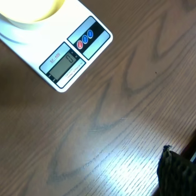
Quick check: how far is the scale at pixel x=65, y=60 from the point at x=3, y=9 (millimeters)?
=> 123 millimetres
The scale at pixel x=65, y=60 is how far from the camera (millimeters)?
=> 311 millimetres
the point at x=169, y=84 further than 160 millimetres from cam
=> yes
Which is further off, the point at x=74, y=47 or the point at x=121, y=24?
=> the point at x=121, y=24
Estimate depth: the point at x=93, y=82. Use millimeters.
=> 338 millimetres
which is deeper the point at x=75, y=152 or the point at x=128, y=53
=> the point at x=128, y=53
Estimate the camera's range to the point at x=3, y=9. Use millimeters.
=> 254 millimetres
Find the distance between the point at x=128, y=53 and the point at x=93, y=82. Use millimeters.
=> 94 millimetres
